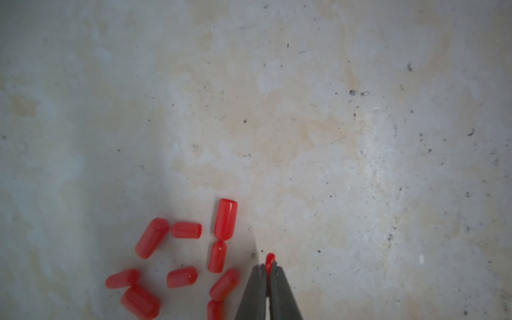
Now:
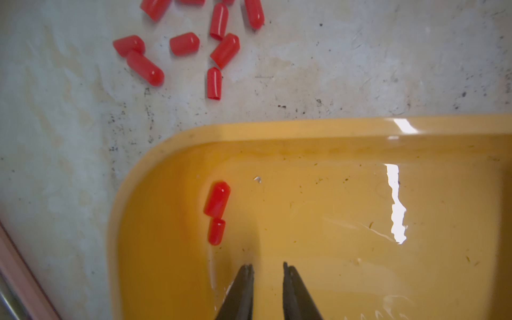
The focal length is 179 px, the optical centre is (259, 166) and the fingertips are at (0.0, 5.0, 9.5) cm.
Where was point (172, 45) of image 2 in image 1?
[168, 279]
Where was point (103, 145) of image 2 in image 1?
out of view
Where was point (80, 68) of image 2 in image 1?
[67, 292]
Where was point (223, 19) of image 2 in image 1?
[221, 256]
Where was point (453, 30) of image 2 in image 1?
[444, 256]
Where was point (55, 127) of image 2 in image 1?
out of view
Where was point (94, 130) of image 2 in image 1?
out of view
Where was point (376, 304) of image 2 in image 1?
out of view
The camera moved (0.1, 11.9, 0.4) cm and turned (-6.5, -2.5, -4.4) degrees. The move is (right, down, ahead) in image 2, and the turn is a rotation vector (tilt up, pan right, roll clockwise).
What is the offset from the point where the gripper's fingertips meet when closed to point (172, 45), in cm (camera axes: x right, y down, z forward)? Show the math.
In image 1: (168, 279)
Lens distortion: small
With the camera's turn undone = (168, 279) rotated by (6.5, 2.5, 4.4) degrees = (176, 244)
Parallax in y = 244 - 45 = 199 px
Pixels from centre = 244 - 166 = 78 px
Depth = (focal length * move down - pixels from centre * move ahead) / parallax = (179 * 11.9 - 78 * 0.4) / 199 = (2130.1 - 31.2) / 199 = 2098.9 / 199 = 10.5 cm
Right of the camera ~ -5.2 cm
Down from the camera ~ -6.6 cm
From the fingertips = (right, down, depth) - fingertips = (-5.2, -6.6, 10.5) - (0.0, 5.0, 9.5) = (-5.2, -11.6, 1.0) cm
Between the fingers? no
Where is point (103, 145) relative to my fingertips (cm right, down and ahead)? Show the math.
In image 1: out of view, so can't triangulate
Estimated depth ~ 13.1 cm
Right of the camera = (x - centre x) * depth / focal length = (103 - 259) * 13.1 / 179 = -11.4 cm
Down from the camera = (y - centre y) * depth / focal length = (145 - 166) * 13.1 / 179 = -1.5 cm
From the fingertips = (right, down, depth) - fingertips = (-11.4, -1.5, 13.1) - (0.0, 5.0, 9.5) = (-11.4, -6.5, 3.6) cm
Between the fingers? no
